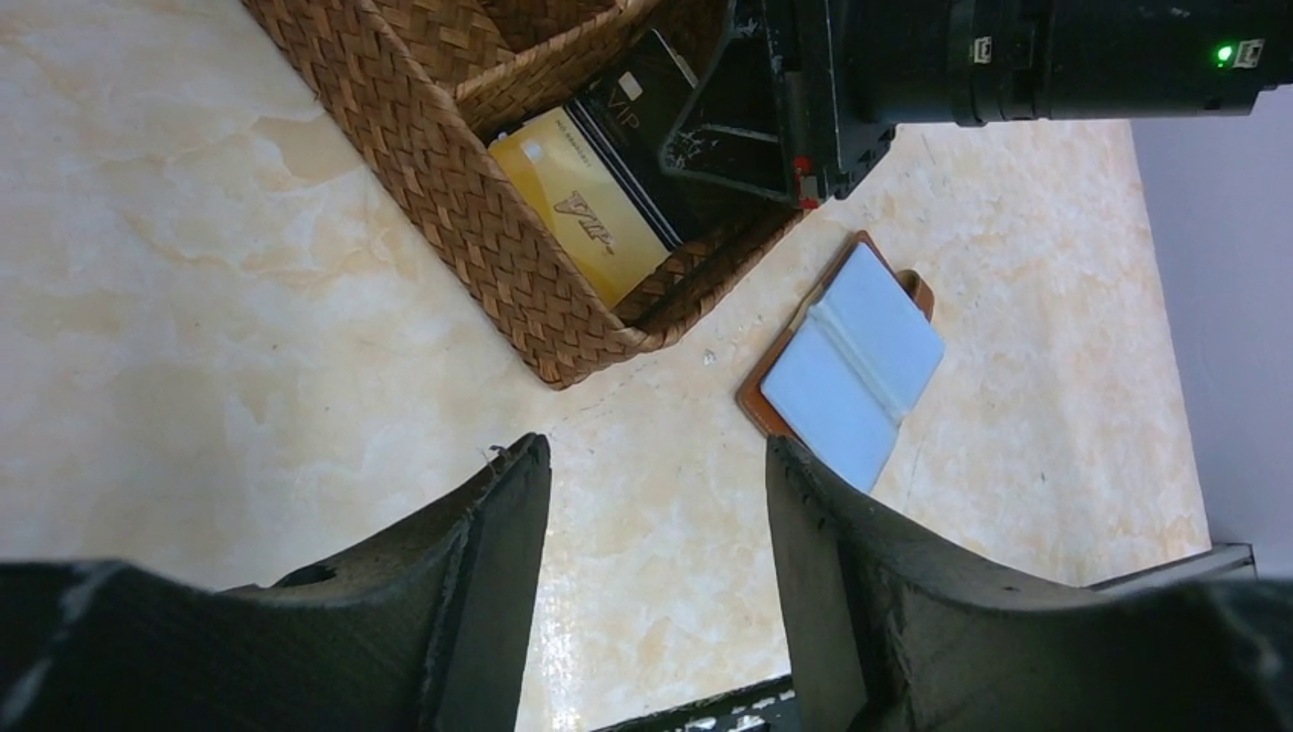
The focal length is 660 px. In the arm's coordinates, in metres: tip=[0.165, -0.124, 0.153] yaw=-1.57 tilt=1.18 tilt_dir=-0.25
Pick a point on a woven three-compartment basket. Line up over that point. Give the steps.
Woven three-compartment basket: at (464, 87)
Going straight down, the gripper lands at: (472, 484)
Offset right in the image ~ -0.036 m
Offset up in the image ~ 0.120 m
Image right, in the arm's axes = (cos(yaw), sin(yaw)) = (cos(-1.57), sin(-1.57)) = (0.001, -1.000)
Image up, in the arm's axes = (-sin(yaw), cos(yaw)) = (1.000, 0.001)
Move = offset right * image right + offset up * image up = -0.036 * (0.001, -1.000) + 0.120 * (1.000, 0.001) = (0.120, 0.036) m
Target = tip + move = (0.165, -0.124) + (0.120, 0.036) = (0.285, -0.088) m
Length of the move = sqrt(0.120**2 + 0.036**2) = 0.125 m
Lined up already (within 0.02 m)? 0.125 >= 0.02, so no
